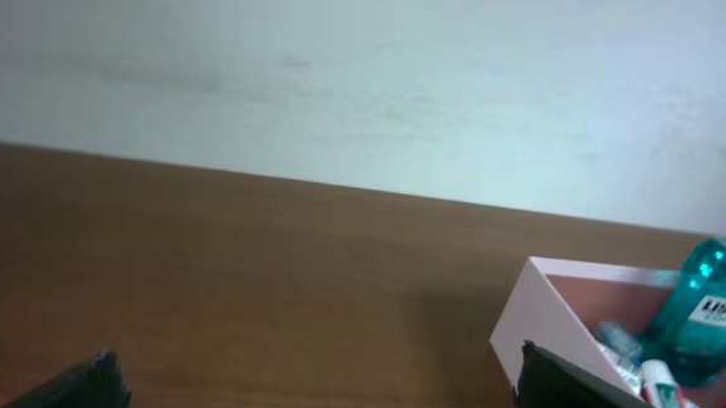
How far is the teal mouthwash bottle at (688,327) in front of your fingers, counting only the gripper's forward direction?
Approximately 18.3 centimeters
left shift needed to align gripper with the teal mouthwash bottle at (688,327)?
No
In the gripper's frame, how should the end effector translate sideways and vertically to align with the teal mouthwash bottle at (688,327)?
Right by 28.9 centimeters, then down by 14.1 centimeters
